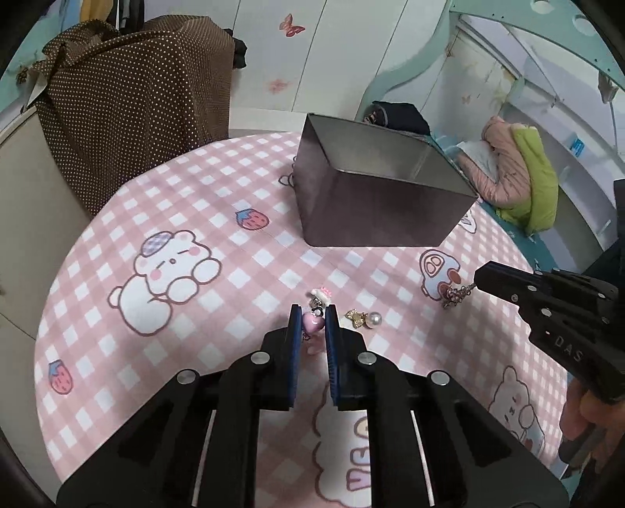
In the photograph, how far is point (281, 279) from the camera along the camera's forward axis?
0.16m

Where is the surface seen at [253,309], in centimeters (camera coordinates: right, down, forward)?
(-3.6, 3.5, 13.9)

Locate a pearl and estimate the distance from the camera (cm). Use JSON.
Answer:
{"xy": [363, 319], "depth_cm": 15.2}

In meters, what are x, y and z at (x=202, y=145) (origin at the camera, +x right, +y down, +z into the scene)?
(-0.276, -0.266, 0.514)

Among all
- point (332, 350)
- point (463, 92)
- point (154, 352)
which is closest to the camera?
point (332, 350)

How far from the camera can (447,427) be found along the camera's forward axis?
0.04 meters

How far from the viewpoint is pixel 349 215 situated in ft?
0.53

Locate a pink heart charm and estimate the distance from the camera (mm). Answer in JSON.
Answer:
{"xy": [313, 323], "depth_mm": 123}

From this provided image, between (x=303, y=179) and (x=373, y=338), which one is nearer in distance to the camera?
(x=373, y=338)

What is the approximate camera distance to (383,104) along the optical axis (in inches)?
41.52

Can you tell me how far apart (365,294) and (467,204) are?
4.68 inches

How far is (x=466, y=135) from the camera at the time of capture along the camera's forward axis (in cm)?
139.9

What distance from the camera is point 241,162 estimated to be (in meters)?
0.23

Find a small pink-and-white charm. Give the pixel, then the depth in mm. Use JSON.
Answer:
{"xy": [322, 293], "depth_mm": 153}

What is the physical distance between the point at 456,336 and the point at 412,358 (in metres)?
0.05

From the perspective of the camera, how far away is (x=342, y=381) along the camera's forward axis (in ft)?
0.22

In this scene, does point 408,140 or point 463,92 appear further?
point 463,92

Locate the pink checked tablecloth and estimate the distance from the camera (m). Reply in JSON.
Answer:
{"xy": [242, 187], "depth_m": 0.204}

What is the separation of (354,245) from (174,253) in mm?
137

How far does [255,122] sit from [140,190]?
96.9 cm

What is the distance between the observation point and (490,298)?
19.6 cm
